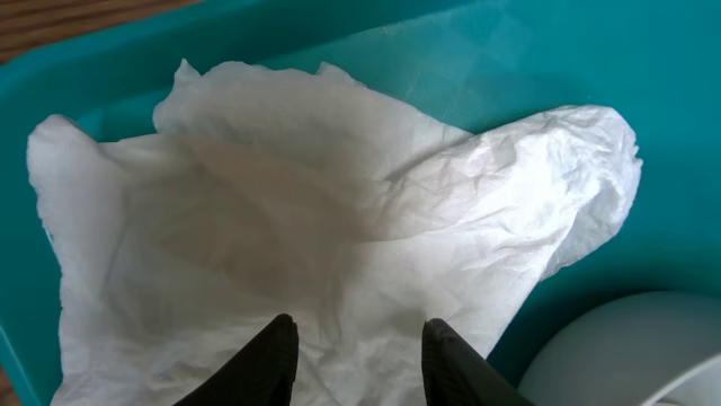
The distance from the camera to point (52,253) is 12 cm.
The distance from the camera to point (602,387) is 9 cm.
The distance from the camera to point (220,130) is 10 cm.
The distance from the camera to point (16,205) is 11 cm.
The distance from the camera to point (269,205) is 10 cm.
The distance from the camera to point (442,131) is 10 cm.
